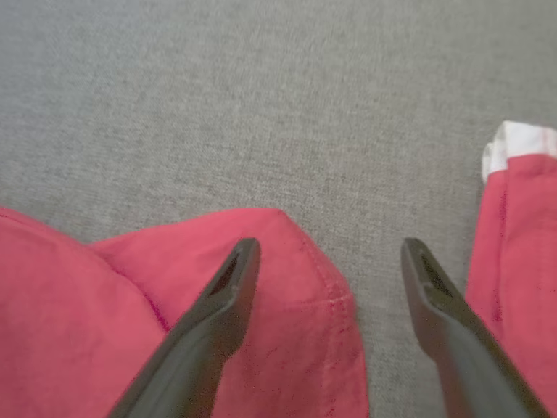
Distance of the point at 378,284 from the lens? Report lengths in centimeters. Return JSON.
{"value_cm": 13.5}
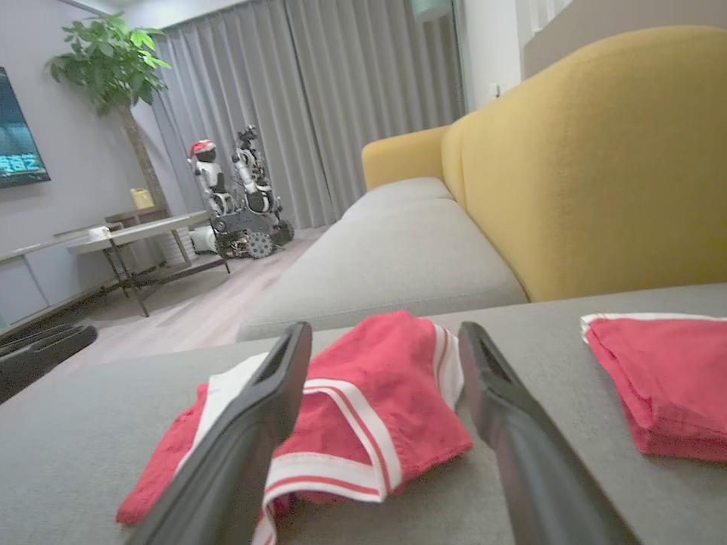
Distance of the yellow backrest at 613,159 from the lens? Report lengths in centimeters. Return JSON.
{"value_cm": 50.4}
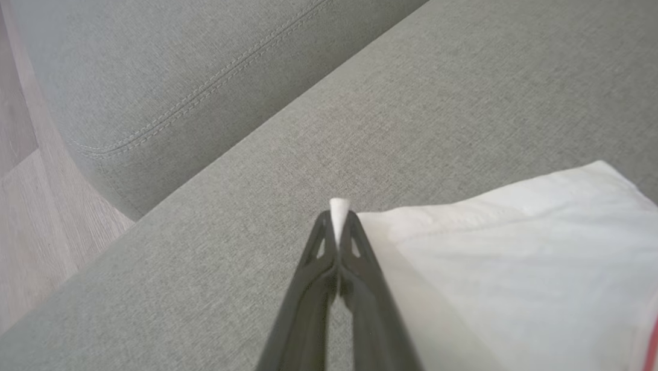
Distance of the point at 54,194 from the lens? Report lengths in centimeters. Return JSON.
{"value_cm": 72.1}
